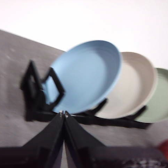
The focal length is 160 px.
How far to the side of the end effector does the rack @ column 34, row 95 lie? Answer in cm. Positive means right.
-5.5
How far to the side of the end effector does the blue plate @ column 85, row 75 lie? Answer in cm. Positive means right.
5.3
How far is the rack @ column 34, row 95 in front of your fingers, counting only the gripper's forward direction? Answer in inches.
6.3
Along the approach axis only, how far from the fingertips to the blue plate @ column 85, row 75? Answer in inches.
9.8
